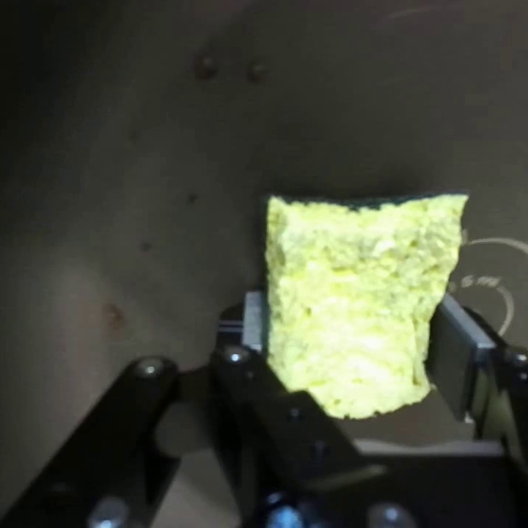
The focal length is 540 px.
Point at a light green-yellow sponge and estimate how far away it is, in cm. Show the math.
Position in the image: (361, 261)
Edge pixels: (270, 309), (436, 306)
Size in pixels = √((436 - 270)² + (309 - 306)²) = 166 px
True size ≈ 4.6 cm
Depth = focal length × true size / size in pixels = 540 × 4.6 / 166 = 15.0 cm
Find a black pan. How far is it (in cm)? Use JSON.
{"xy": [86, 129], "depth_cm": 13.8}
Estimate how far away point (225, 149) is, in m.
0.15
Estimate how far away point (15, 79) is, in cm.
11.1
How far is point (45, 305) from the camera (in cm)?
16.0
